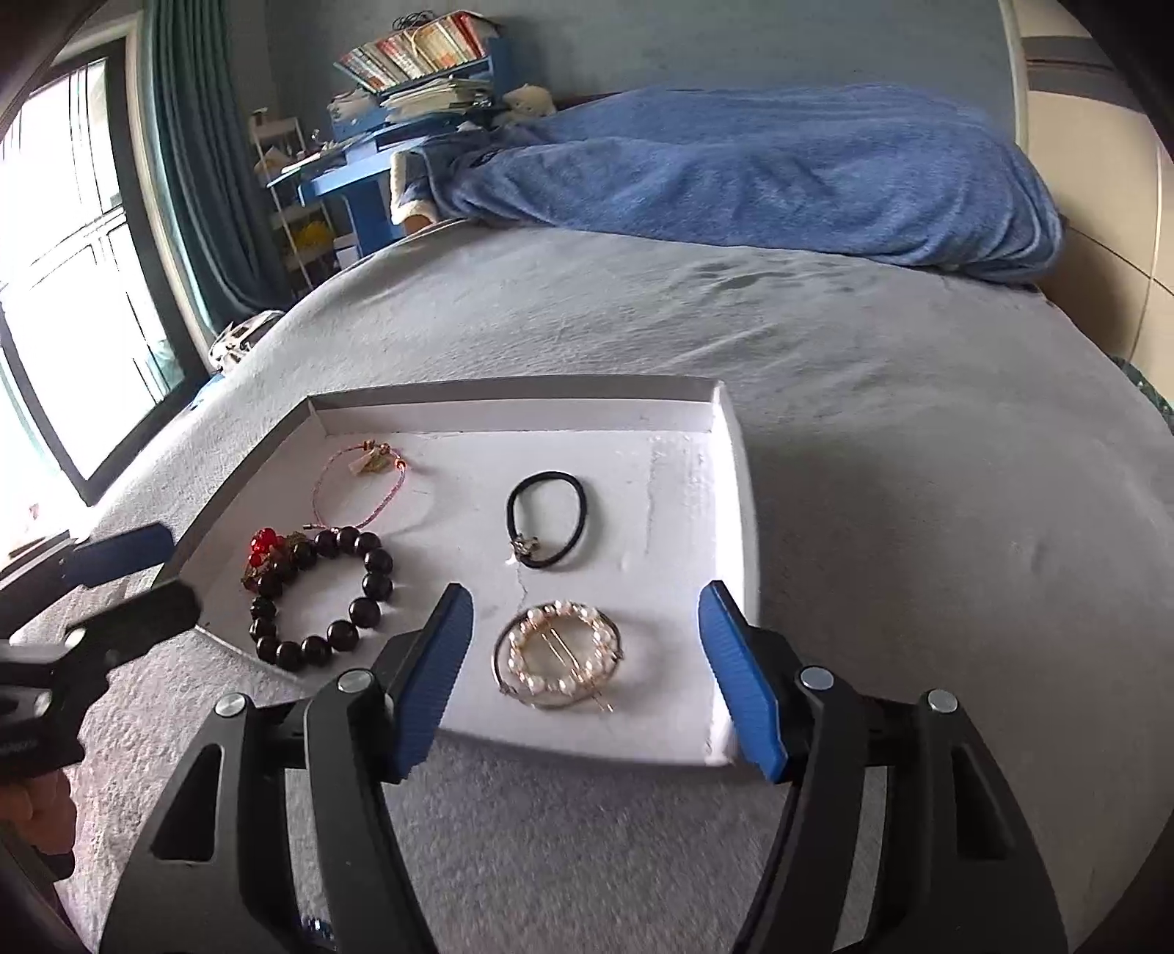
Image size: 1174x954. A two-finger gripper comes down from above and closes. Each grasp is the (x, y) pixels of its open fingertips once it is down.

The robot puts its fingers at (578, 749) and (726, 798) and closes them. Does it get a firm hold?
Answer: No

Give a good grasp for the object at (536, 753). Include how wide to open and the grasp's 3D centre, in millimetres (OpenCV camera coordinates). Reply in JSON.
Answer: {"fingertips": [[591, 808], [597, 735]], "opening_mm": 26, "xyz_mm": [4, 93, 123]}

